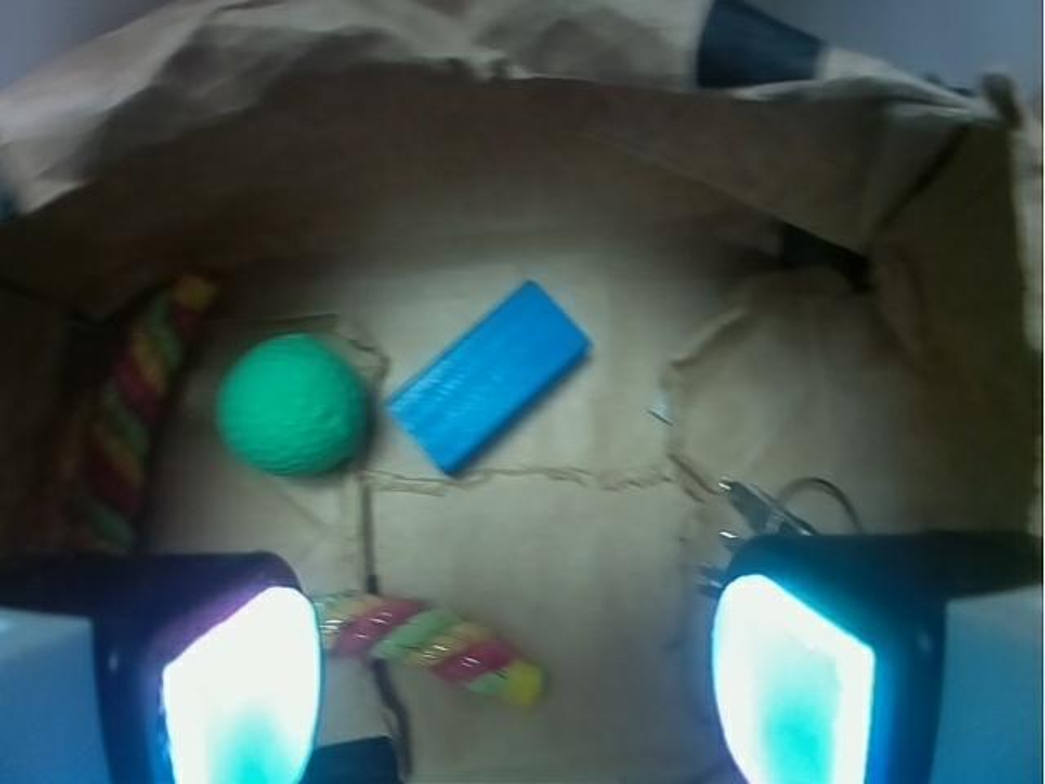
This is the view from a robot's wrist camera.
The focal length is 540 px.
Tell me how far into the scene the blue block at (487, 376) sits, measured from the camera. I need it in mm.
169
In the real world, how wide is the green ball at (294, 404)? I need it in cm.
4.3
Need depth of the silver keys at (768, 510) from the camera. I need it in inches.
6.8
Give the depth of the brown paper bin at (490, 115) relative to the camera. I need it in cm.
13.9
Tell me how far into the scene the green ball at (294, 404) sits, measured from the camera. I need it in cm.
14.3
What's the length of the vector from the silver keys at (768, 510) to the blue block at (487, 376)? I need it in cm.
10.2
